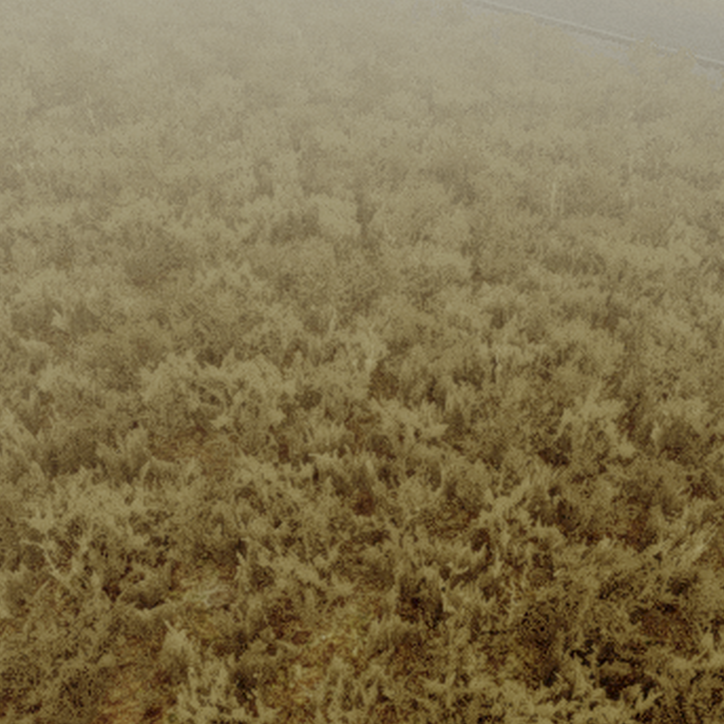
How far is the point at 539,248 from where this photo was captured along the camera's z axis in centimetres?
759

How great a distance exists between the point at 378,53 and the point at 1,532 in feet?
37.1

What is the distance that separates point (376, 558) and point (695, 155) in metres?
7.99

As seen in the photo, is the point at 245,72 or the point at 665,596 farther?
the point at 245,72

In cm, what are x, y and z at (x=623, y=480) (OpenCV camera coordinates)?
(188, 85, 454)

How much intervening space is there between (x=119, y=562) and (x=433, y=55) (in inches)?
466

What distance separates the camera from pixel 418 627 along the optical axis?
333 cm

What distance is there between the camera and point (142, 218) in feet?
21.4

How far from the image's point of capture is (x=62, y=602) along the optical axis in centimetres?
397

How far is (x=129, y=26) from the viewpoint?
41.6ft

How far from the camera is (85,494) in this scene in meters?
4.13

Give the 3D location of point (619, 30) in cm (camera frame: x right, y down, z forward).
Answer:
(662, -835, 1692)

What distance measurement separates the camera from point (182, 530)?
13.0 feet

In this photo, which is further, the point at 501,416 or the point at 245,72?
the point at 245,72

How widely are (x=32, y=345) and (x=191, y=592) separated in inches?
95.1

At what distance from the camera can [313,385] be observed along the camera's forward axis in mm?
5268

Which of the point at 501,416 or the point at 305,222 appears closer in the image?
the point at 501,416

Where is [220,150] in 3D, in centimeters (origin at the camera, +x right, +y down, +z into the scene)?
(-158, -247, 864)

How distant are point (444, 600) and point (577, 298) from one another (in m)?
3.81

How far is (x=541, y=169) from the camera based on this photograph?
8809mm

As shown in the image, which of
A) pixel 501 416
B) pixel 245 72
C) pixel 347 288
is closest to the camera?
pixel 501 416

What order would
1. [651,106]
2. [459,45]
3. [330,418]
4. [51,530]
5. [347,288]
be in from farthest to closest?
[459,45] > [651,106] > [347,288] > [330,418] > [51,530]

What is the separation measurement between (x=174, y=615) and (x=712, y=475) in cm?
372
